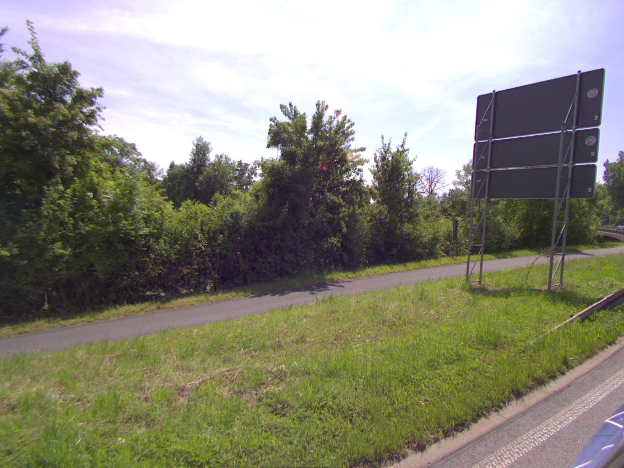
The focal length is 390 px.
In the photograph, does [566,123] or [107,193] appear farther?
[107,193]

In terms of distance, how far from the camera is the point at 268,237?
14056 mm

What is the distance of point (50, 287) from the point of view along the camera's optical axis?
10050mm

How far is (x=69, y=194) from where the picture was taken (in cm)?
1092

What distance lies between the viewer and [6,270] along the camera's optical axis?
959 cm

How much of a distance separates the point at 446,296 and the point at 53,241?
32.8ft

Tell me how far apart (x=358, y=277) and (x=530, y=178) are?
632 cm

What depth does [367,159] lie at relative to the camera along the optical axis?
1539 centimetres

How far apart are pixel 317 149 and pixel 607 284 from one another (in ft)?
31.5

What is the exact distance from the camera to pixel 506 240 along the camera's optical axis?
22.7 meters

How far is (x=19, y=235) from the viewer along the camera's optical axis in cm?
933

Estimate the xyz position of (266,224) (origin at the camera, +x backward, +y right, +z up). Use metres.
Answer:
(-13.66, -1.62, 0.33)

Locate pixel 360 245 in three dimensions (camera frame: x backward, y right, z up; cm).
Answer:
(-1666, 206, -46)

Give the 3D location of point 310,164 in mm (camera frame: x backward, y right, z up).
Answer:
(-14480, -66, 2507)

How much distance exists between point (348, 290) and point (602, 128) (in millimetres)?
7346

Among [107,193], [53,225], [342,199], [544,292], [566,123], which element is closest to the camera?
[544,292]

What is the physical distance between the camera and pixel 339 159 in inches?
588

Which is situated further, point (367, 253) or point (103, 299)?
point (367, 253)

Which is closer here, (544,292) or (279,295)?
(544,292)

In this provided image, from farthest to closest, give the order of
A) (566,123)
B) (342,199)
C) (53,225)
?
1. (342,199)
2. (53,225)
3. (566,123)

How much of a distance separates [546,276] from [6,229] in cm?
1403

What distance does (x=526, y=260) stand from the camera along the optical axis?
18148 mm

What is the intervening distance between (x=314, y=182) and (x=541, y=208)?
53.1 feet
